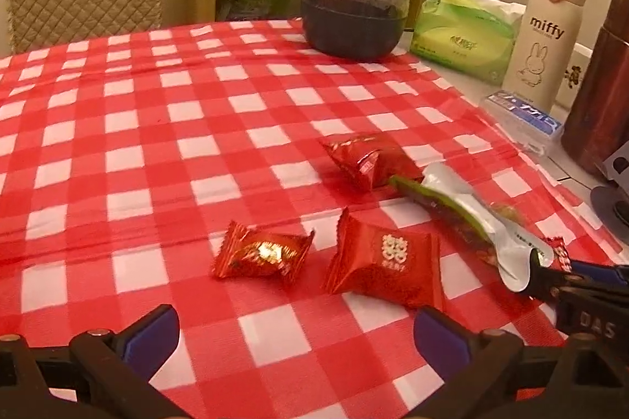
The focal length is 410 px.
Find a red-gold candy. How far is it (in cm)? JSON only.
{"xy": [395, 265], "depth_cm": 19.6}
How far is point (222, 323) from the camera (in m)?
0.187
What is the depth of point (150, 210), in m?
0.235
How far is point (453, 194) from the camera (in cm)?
24.6
